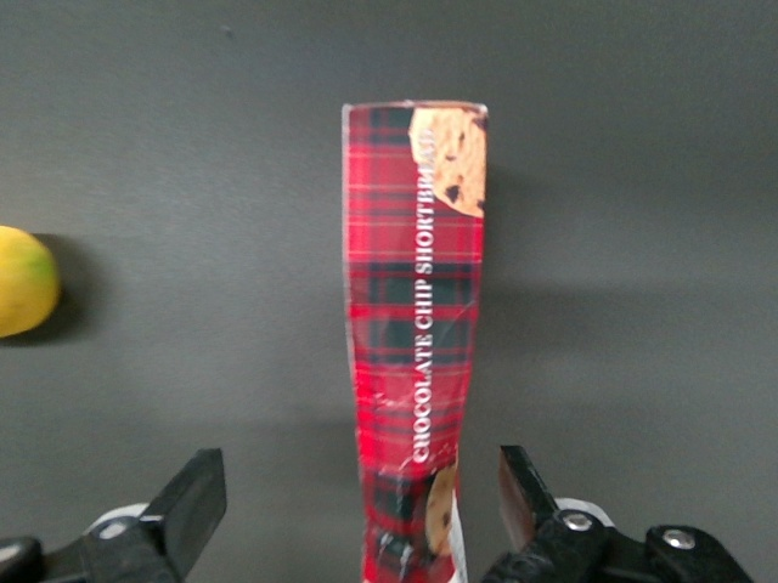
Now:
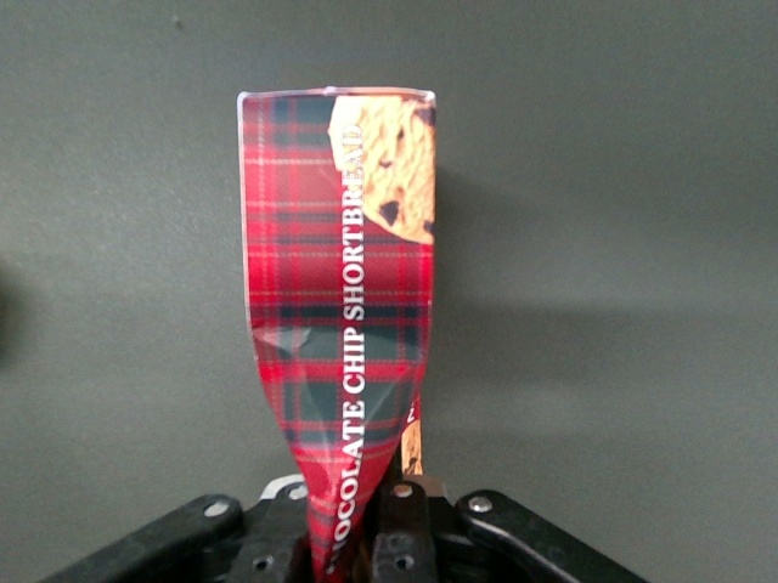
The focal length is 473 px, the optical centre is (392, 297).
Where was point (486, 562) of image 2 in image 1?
on the gripper
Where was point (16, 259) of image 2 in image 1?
[97, 241]
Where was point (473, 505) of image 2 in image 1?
on the gripper
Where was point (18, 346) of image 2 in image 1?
[102, 315]
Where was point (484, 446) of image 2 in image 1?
[497, 393]
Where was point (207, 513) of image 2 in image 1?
on the gripper
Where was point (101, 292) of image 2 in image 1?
[169, 267]
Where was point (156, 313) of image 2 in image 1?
[216, 285]
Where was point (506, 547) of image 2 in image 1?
on the gripper
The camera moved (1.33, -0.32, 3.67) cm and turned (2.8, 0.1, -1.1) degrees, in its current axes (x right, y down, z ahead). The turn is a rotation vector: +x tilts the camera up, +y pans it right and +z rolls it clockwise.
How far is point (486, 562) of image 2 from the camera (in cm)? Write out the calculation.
Same point in image 1: it moves with the camera, so can't triangulate
Depth ≈ 10.1 cm
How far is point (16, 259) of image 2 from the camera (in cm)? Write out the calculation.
Same point in image 1: (97, 241)
Lens distortion: small
With the camera's turn undone = (97, 241) rotated by (-2.8, -0.1, 1.1) degrees = (98, 259)
Disparity in x = 98 - 16 = 82 px
Pixels from centre = 98 - 392 = -294 px
Depth = (focal length * move right - pixels from centre * move ahead) / disparity = (473 * 1.33 - (-294) * 3.67) / 82 = (629.09 - (-1078.98)) / 82 = 1708.07 / 82 = 20.8 cm
